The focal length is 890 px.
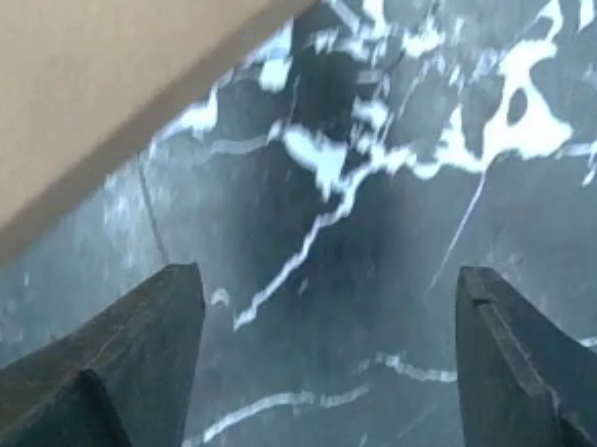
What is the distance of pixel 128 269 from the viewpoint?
227 mm

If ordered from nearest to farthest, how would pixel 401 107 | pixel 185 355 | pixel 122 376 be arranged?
pixel 122 376, pixel 185 355, pixel 401 107

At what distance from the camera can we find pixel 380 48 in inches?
8.35

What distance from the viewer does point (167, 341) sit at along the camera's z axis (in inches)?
4.88

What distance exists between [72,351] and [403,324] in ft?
0.436

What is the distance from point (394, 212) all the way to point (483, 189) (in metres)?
0.023

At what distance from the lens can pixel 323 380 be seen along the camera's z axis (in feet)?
0.760

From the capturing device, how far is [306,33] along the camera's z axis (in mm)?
212

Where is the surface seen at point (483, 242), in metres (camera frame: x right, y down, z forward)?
(0.047, 0.005, 0.222)

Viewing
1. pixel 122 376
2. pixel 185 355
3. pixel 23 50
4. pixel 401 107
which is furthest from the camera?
pixel 401 107

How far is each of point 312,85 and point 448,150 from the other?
0.121 feet

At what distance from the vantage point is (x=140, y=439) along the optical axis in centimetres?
11.0

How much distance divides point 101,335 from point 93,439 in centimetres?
2.1

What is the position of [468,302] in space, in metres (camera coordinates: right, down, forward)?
(0.024, 0.011, 0.126)

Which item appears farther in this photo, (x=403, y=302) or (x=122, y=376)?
(x=403, y=302)

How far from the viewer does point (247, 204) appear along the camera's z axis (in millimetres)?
222

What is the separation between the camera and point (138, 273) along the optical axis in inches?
8.94

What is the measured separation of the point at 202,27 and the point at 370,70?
0.063 metres

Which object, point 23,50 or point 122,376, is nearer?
point 122,376

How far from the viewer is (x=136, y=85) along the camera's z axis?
164 millimetres

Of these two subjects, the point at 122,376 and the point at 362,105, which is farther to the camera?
the point at 362,105

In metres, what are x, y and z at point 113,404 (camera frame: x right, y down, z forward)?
(-0.020, 0.019, 0.098)

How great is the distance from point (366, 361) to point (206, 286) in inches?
1.78
